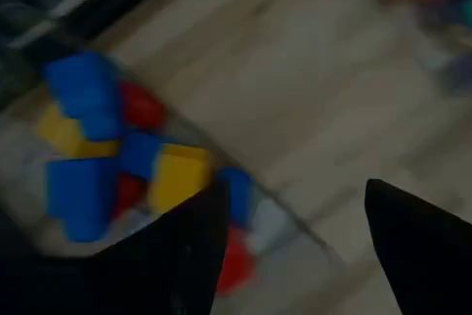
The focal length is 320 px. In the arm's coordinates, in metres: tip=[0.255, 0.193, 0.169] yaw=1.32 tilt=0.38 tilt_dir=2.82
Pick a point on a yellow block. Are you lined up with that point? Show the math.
Yellow block: pixel (60, 130)
Going straight down, the gripper lands at: (280, 168)
Gap right in the image: about -0.165 m
Gap up in the image: about 0.031 m
Image right, in the arm's axes = (cos(yaw), sin(yaw)) = (cos(1.32), sin(1.32)) = (0.248, 0.969)
Image up, in the arm's axes = (-sin(yaw), cos(yaw)) = (-0.969, 0.248)
Move = gap right * image right + gap up * image up = -0.165 * (0.248, 0.969) + 0.031 * (-0.969, 0.248) = (-0.071, -0.152) m
Target = tip + move = (0.255, 0.193) + (-0.071, -0.152) = (0.184, 0.041) m
Length of the move = sqrt((-0.071)^2 + (-0.152)^2) = 0.168 m
Lined up (within 0.02 m)? 0.168 >= 0.02, so no
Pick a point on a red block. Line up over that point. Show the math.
Red block: pixel (145, 110)
Going straight down, the gripper lands at: (280, 168)
Gap right in the image: about -0.106 m
Gap up in the image: about 0.047 m
Image right, in the arm's axes = (cos(yaw), sin(yaw)) = (cos(1.32), sin(1.32)) = (0.248, 0.969)
Image up, in the arm's axes = (-sin(yaw), cos(yaw)) = (-0.969, 0.248)
Move = gap right * image right + gap up * image up = -0.106 * (0.248, 0.969) + 0.047 * (-0.969, 0.248) = (-0.072, -0.091) m
Target = tip + move = (0.255, 0.193) + (-0.072, -0.091) = (0.183, 0.102) m
Length of the move = sqrt((-0.072)^2 + (-0.091)^2) = 0.116 m
Lined up to begin with (within 0.02 m)? 0.116 >= 0.02, so no
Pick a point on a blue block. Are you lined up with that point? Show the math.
Blue block: pixel (142, 144)
Going straight down, the gripper lands at: (280, 168)
Gap right in the image: about -0.107 m
Gap up in the image: about 0.021 m
Image right, in the arm's axes = (cos(yaw), sin(yaw)) = (cos(1.32), sin(1.32)) = (0.248, 0.969)
Image up, in the arm's axes = (-sin(yaw), cos(yaw)) = (-0.969, 0.248)
Move = gap right * image right + gap up * image up = -0.107 * (0.248, 0.969) + 0.021 * (-0.969, 0.248) = (-0.047, -0.098) m
Target = tip + move = (0.255, 0.193) + (-0.047, -0.098) = (0.208, 0.095) m
Length of the move = sqrt((-0.047)^2 + (-0.098)^2) = 0.109 m
Lined up (within 0.02 m)? 0.109 >= 0.02, so no
